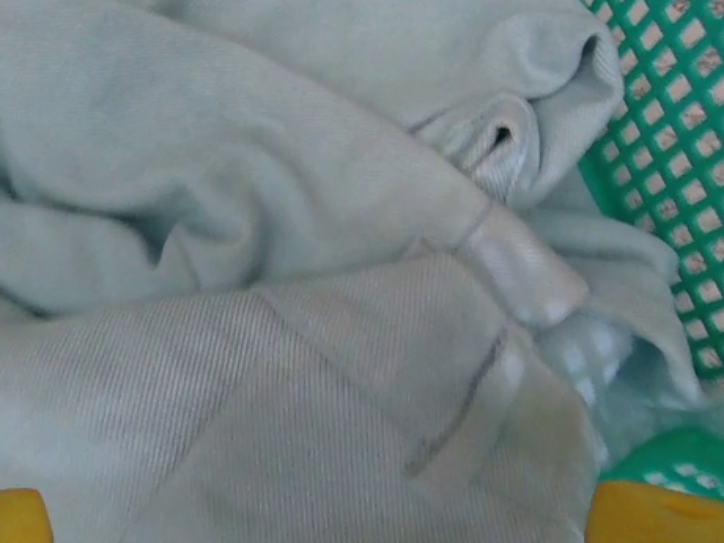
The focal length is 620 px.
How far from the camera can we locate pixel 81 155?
0.190 meters

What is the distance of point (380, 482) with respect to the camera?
5.88 inches

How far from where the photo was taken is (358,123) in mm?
187

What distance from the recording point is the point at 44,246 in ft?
0.582

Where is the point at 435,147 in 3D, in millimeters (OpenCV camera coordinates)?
(21, -37, 184)

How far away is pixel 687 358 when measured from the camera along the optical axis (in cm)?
18.6

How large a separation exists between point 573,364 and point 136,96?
159 mm

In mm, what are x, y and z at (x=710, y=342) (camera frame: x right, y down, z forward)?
(121, 25, 223)

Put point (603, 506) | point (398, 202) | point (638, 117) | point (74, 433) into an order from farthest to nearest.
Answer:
point (638, 117) → point (398, 202) → point (74, 433) → point (603, 506)

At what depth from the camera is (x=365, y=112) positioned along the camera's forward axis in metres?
0.187

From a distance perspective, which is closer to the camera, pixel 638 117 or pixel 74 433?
pixel 74 433

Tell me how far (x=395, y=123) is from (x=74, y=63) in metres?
0.103

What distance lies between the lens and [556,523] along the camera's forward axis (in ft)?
0.509

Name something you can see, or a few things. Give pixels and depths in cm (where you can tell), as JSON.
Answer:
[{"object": "pale light-blue trousers", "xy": [276, 298], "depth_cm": 15.8}, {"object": "teal mesh basket", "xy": [716, 140]}]

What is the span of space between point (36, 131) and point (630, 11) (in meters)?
0.211

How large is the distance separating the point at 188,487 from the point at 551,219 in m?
0.141

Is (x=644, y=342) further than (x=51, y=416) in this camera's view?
Yes

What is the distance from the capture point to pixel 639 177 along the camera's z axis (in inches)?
9.24
